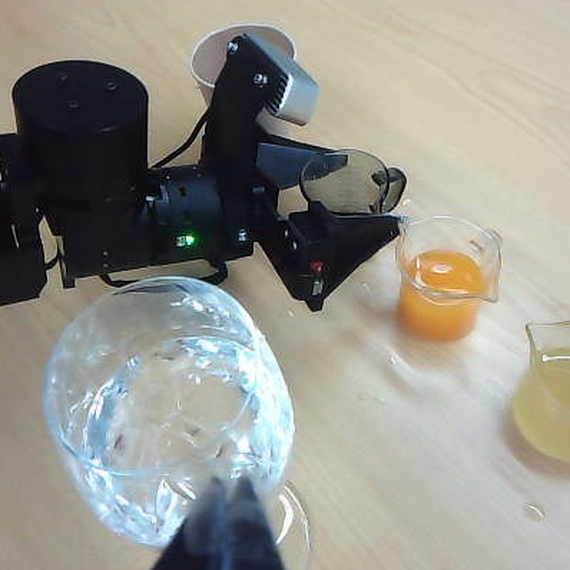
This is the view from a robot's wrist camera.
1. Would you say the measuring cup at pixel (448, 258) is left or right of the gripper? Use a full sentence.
To bring the tool in line with the measuring cup at pixel (448, 258), nudge it right.
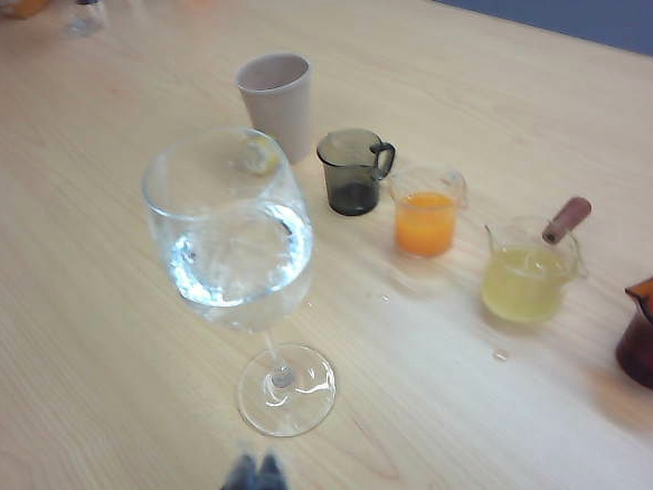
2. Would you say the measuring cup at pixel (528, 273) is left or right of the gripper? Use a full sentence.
To bring the tool in line with the measuring cup at pixel (528, 273), nudge it right.
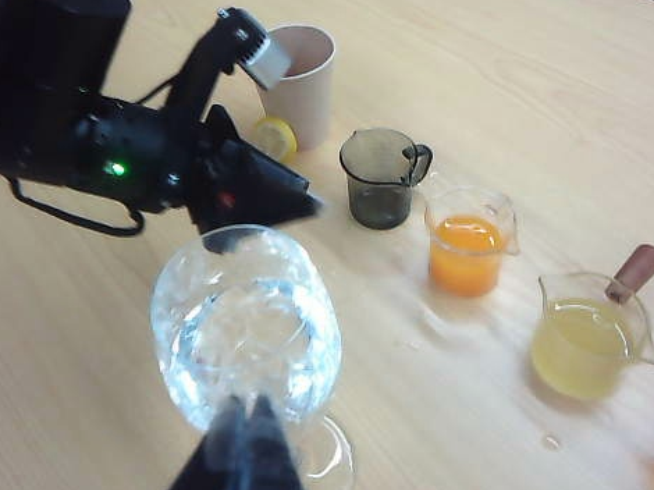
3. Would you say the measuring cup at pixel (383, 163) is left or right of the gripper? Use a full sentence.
To bring the tool in line with the measuring cup at pixel (383, 163), nudge it right.
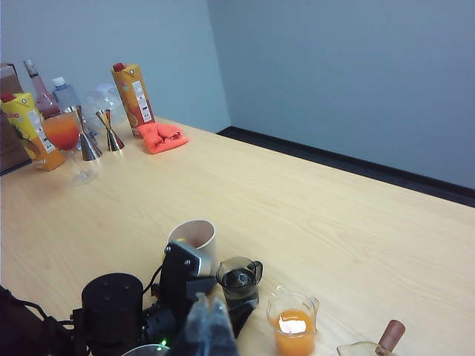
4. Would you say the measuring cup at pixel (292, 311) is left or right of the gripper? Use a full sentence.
To bring the tool in line with the measuring cup at pixel (292, 311), nudge it right.
